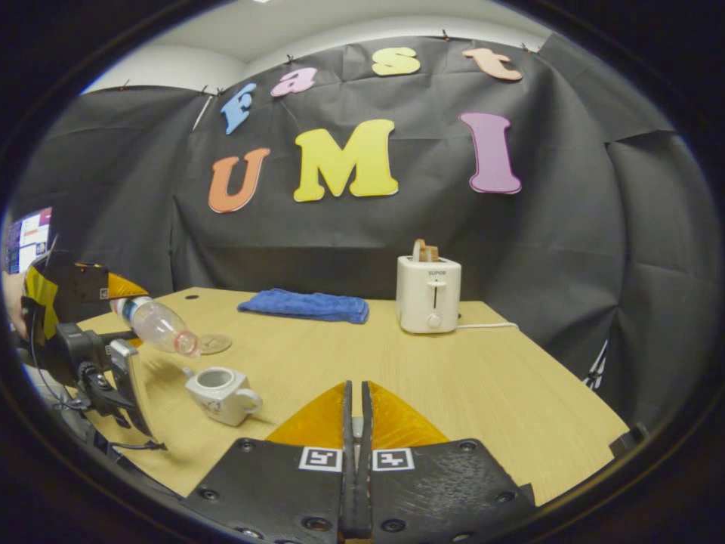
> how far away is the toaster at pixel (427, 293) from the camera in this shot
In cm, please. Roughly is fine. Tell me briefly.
The toaster at pixel (427, 293) sits about 46 cm away.
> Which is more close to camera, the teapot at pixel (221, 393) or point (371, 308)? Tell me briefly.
It looks like the teapot at pixel (221, 393) is nearer.
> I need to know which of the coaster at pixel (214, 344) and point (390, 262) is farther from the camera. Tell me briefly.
That's point (390, 262).
